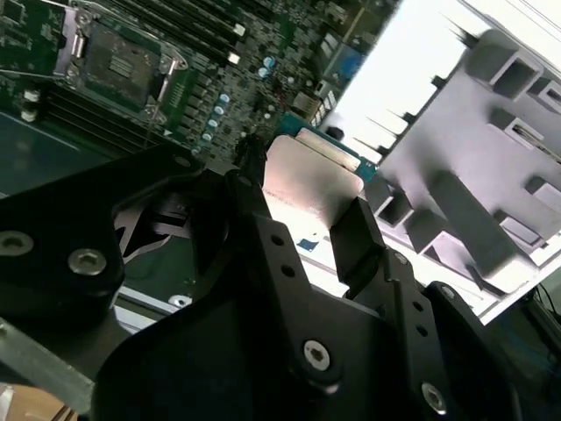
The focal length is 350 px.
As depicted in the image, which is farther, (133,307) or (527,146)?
(527,146)

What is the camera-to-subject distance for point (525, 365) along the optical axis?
1768 millimetres

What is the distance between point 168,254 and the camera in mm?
281

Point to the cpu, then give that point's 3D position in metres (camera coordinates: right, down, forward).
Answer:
(308,185), at (0.013, -0.009, 0.149)

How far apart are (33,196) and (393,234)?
0.38 m

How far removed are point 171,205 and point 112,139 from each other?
27.2cm

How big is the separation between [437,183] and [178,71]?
0.903ft

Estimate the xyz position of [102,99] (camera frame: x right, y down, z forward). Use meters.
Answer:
(-0.162, -0.099, 0.315)

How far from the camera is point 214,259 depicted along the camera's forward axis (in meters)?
0.10

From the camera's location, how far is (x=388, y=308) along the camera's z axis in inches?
3.74

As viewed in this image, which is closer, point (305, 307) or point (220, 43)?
point (305, 307)

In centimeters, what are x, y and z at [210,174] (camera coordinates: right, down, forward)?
(-2.3, -1.1, 11.9)

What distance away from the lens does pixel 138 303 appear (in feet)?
0.77

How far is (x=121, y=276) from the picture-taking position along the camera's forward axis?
0.218 ft

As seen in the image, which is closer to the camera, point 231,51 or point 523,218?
point 231,51

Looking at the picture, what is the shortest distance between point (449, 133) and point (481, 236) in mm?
112

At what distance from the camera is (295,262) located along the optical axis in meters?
0.09

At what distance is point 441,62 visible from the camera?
30.7 cm
